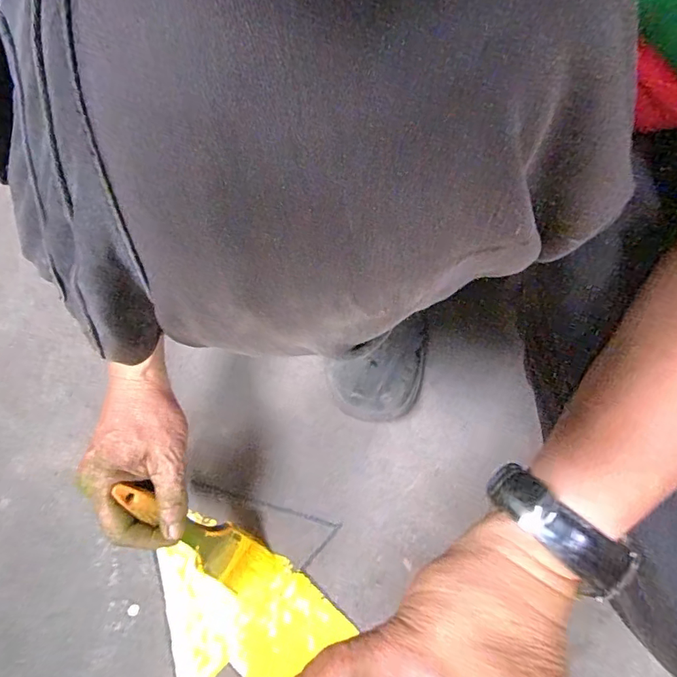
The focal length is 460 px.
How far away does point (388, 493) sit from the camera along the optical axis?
45.4 centimetres

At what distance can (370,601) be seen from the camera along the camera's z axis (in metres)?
0.42

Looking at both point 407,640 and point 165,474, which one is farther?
point 165,474

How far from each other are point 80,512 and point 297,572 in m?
0.22

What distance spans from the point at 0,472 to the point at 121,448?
228 mm

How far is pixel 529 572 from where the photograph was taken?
0.633ft

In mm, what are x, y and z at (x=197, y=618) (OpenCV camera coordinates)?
(-127, 251, 416)

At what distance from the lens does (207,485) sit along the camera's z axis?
445mm

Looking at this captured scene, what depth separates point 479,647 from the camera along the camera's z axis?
18.2 centimetres

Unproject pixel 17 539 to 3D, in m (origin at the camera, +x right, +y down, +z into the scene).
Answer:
(-0.316, 0.196, 0.443)

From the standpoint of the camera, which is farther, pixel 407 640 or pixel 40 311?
pixel 40 311

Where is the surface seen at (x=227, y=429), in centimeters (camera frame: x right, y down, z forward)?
(-11.4, 9.2, 46.7)

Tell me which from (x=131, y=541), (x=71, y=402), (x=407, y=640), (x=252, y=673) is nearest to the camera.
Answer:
(x=407, y=640)

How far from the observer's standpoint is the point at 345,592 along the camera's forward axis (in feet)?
1.39

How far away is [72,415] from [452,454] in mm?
392

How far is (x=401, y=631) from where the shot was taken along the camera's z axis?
0.19 metres

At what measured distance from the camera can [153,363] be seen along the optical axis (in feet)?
1.16

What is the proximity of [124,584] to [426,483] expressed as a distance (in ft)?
0.98

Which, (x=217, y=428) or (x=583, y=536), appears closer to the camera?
(x=583, y=536)

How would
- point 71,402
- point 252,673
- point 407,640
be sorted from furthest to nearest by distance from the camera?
point 71,402 → point 252,673 → point 407,640

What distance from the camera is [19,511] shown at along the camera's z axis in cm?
44.5

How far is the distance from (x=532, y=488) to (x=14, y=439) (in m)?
0.49

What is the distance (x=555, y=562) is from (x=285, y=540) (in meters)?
0.29
